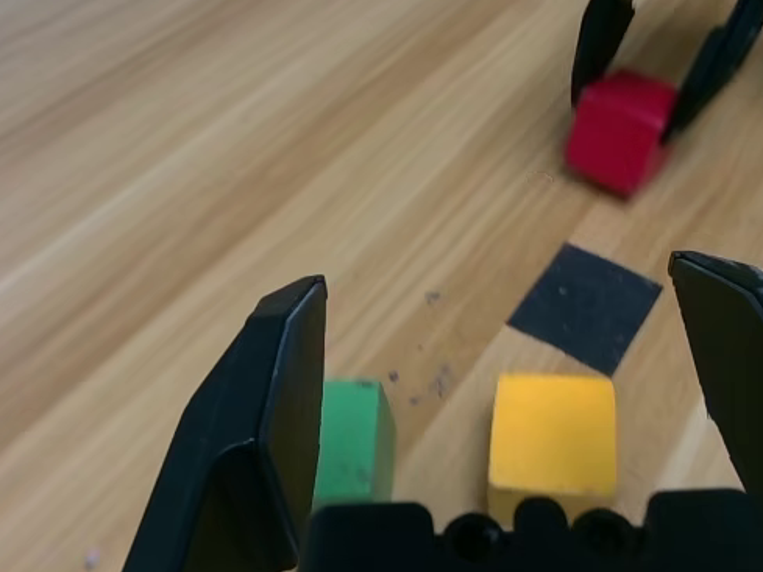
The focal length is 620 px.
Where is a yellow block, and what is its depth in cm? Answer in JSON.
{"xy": [553, 429], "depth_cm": 19.1}
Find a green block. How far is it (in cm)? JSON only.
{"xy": [348, 441], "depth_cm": 18.9}
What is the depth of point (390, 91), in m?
0.38
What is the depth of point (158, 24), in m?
0.43
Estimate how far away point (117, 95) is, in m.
0.38
